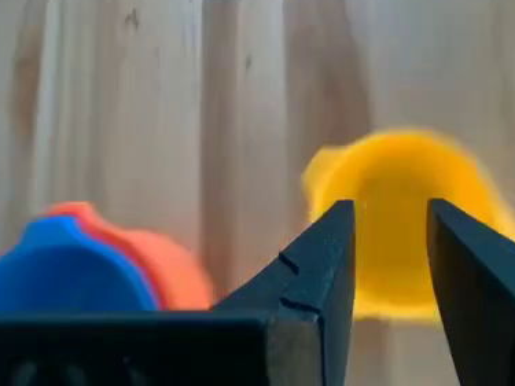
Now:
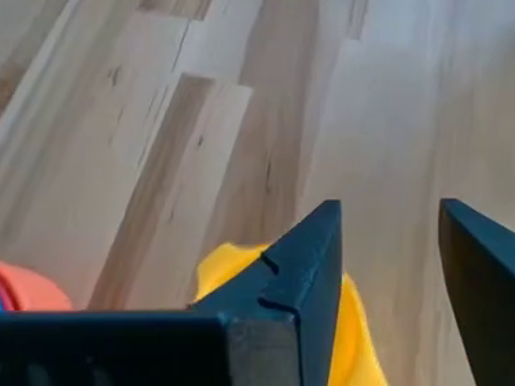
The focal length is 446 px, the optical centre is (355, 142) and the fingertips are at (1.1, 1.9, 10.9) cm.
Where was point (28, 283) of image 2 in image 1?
[148, 242]
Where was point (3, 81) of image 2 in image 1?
[25, 61]
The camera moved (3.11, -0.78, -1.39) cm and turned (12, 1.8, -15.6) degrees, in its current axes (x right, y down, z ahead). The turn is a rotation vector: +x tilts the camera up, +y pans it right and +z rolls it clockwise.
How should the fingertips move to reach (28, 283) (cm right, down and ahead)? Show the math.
Same point in image 1: (148, 242)
Lens distortion: small
Corrected for the turn = (148, 242) rotated by (-12, -1.8, 15.6) degrees = (84, 280)
Parallax in x = 84 − 28 = 56 px
Pixels from centre = 84 − 355 = -271 px
Depth = (focal length × move right − pixels from centre × move ahead) ÷ parallax = (446 × 3.11 − (-271) × (-1.39)) ÷ 56 = (1387.06 − 376.69) ÷ 56 = 1010.37 ÷ 56 = 18.0 cm
Right of the camera ≈ -13.4 cm
Down from the camera ≈ 5.8 cm
From the fingertips = (right, down, depth) − fingertips = (-13.4, 5.8, 18.0) − (1.1, 1.9, 10.9) = (-14.5, 3.9, 7.1) cm
Between the fingers? no
